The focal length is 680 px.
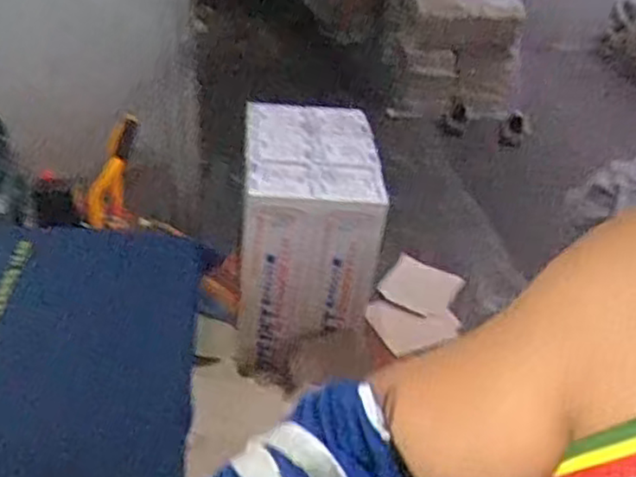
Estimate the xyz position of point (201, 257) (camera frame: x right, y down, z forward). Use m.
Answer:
(-0.158, 0.026, 0.921)

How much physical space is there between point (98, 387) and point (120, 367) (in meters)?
0.03

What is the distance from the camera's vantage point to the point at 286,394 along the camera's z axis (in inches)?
71.31

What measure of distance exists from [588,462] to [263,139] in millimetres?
1603

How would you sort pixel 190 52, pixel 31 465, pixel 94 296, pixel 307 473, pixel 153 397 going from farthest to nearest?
pixel 190 52 → pixel 94 296 → pixel 153 397 → pixel 31 465 → pixel 307 473

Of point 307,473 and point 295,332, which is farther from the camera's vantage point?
point 295,332

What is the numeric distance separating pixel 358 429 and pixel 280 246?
4.208 feet

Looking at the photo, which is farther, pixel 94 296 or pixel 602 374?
pixel 94 296

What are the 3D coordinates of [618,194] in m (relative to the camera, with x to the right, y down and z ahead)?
(0.784, -0.114, 1.815)

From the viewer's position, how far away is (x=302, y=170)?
1660 mm

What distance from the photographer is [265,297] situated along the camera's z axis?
5.636 feet

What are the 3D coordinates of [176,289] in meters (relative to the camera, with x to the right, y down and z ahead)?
(-0.177, 0.063, 0.850)

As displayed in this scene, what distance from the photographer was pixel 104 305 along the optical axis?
31.46 inches

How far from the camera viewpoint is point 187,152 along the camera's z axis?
2464 millimetres

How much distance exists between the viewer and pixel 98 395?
2.313 feet

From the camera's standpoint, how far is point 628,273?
0.796ft

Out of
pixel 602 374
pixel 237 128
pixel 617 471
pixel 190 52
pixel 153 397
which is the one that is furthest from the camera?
pixel 237 128

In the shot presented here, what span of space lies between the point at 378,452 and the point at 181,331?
50.2 cm

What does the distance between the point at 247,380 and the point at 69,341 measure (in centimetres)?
109.0

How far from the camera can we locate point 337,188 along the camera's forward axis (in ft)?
5.28

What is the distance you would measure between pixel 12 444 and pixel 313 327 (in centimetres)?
116.2

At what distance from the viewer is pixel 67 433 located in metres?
0.67

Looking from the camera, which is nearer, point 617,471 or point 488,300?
point 617,471
